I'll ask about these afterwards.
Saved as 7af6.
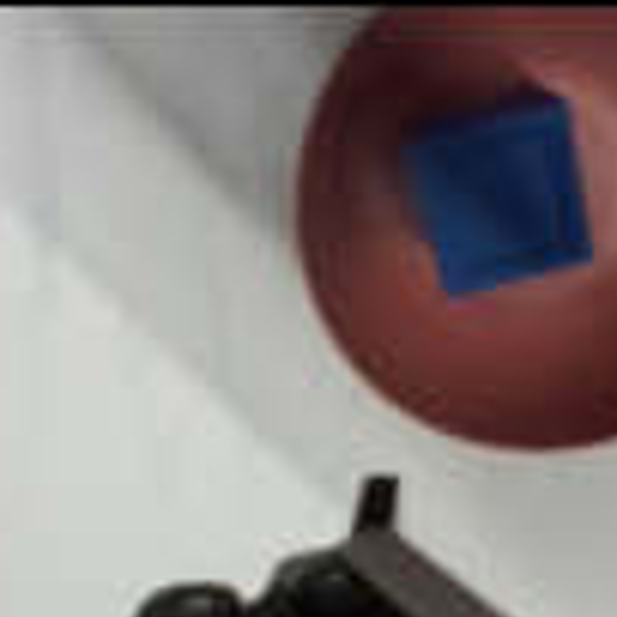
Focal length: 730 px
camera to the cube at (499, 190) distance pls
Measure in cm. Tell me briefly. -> 27.5 cm or so.
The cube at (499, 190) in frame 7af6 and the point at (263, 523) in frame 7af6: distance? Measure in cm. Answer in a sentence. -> I'd say 20.0 cm.
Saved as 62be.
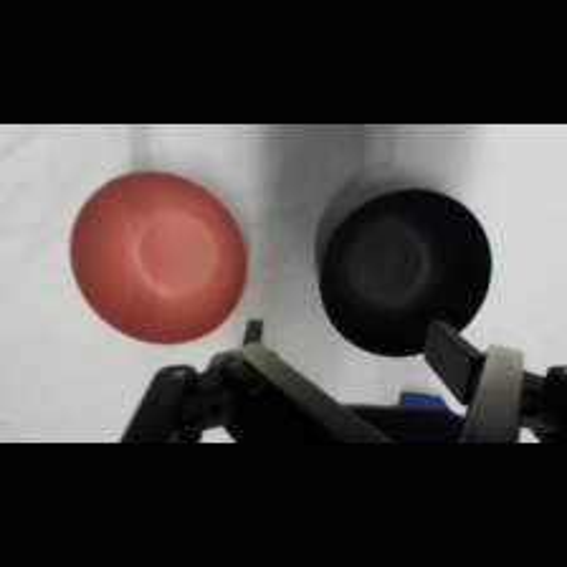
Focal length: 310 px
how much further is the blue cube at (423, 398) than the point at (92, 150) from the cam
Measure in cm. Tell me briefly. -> Around 6.9 cm deeper.
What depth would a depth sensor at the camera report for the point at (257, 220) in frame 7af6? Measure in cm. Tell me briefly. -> Around 31.9 cm.
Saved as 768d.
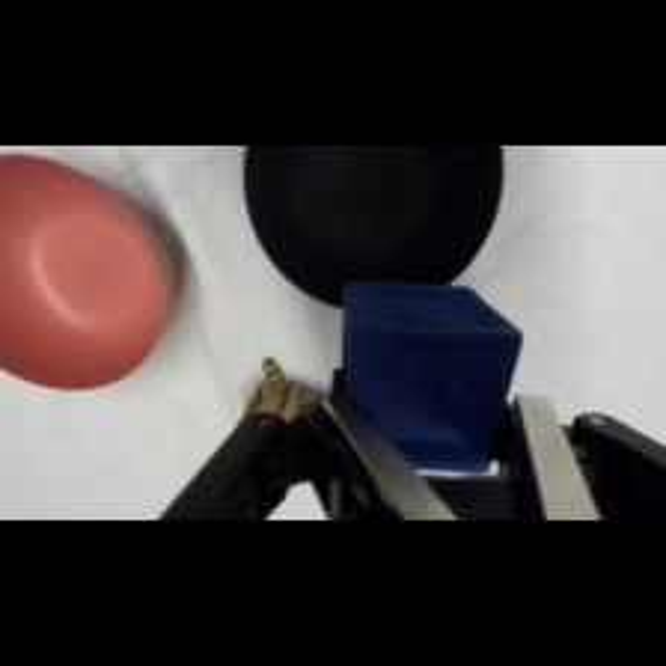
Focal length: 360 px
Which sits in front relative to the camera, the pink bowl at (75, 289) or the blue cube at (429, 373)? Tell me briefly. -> Should be the blue cube.
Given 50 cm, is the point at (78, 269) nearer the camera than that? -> yes
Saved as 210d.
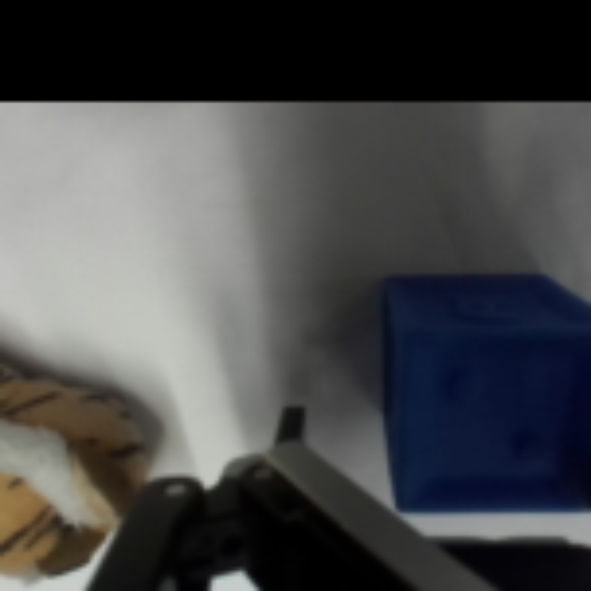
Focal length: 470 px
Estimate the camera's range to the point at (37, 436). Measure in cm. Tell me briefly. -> About 13.5 cm from the camera.
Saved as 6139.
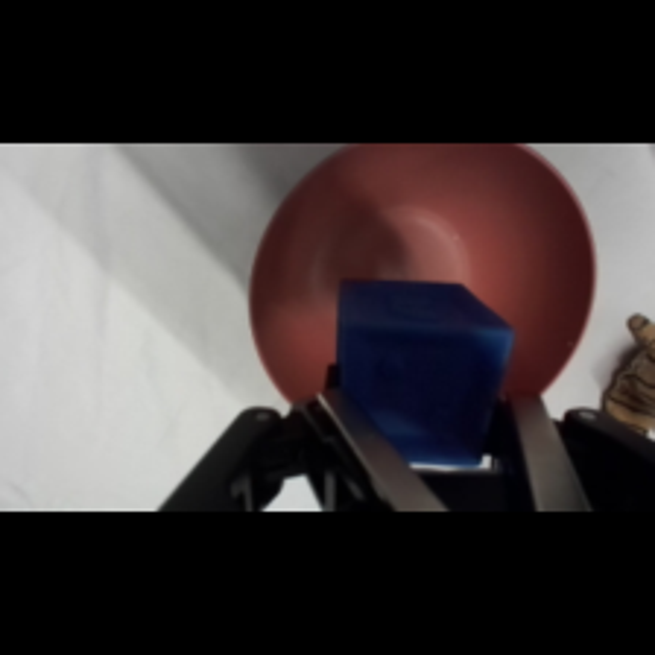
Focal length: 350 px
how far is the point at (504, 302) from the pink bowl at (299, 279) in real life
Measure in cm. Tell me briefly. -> approx 13.1 cm
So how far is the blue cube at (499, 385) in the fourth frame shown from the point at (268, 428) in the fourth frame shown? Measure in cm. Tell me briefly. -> Approximately 8.9 cm.
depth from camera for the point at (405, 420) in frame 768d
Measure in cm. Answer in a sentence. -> Its depth is about 12.2 cm.
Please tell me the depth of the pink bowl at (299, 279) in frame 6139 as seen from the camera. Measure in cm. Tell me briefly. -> About 22.8 cm from the camera.
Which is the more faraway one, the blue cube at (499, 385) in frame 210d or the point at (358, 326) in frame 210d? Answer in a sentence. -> The point at (358, 326) in frame 210d is further away.
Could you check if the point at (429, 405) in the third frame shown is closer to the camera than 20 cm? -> yes
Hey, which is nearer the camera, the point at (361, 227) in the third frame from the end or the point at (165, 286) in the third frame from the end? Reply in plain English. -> The point at (165, 286) in the third frame from the end, I think.
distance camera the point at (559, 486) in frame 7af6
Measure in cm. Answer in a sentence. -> It's about 33.4 cm away.
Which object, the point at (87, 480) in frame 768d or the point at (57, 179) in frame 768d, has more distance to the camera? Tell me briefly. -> The point at (87, 480) in frame 768d.
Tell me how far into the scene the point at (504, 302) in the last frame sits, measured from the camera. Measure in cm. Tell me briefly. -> 22.4 cm from the camera.
